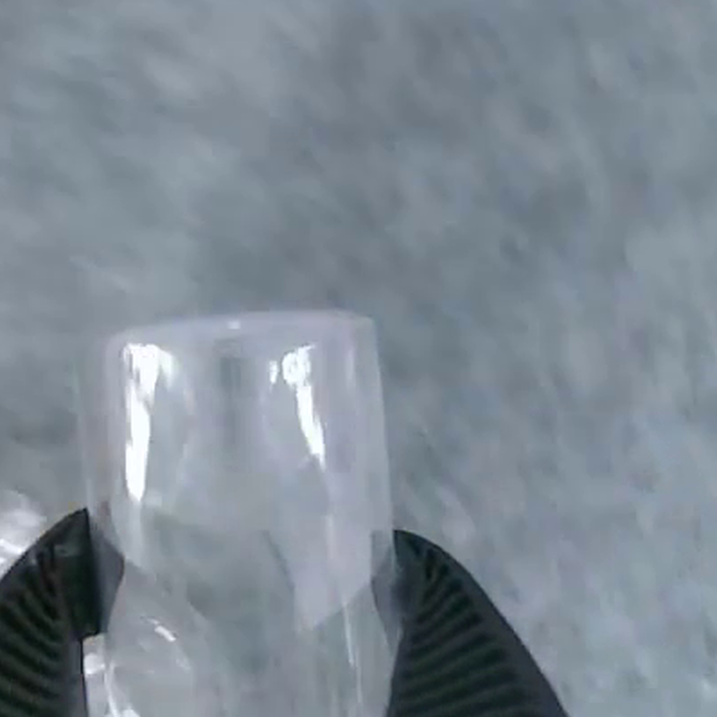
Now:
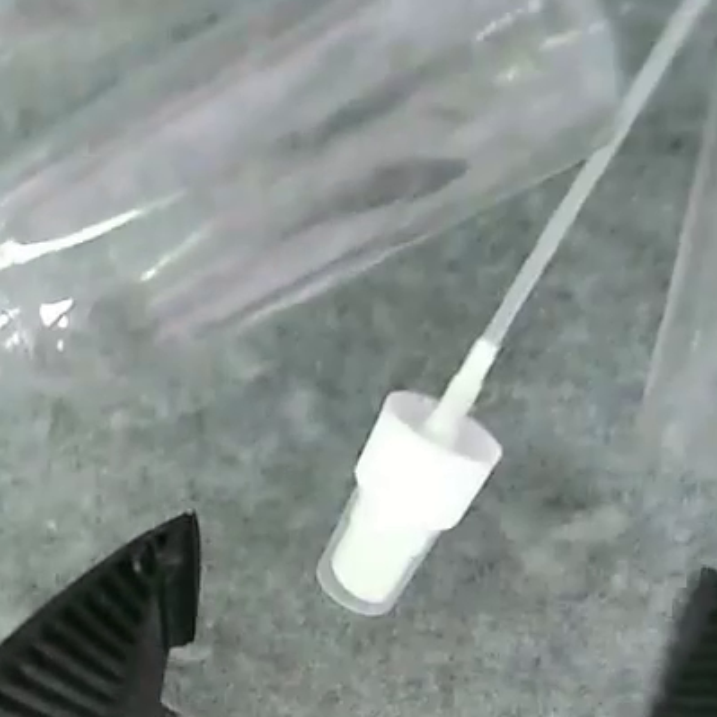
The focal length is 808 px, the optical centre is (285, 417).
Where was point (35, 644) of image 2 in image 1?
on the gripper
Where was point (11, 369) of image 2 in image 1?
out of view
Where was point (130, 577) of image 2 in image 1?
on the gripper
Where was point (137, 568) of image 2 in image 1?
on the gripper
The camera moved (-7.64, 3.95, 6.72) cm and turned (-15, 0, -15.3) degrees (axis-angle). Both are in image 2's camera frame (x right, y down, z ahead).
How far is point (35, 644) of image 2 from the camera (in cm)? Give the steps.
Same point in image 1: it moves with the camera, so can't triangulate
Depth ≈ 9.8 cm
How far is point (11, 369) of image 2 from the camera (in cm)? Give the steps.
Same point in image 1: out of view, so can't triangulate
Depth ≈ 15.8 cm
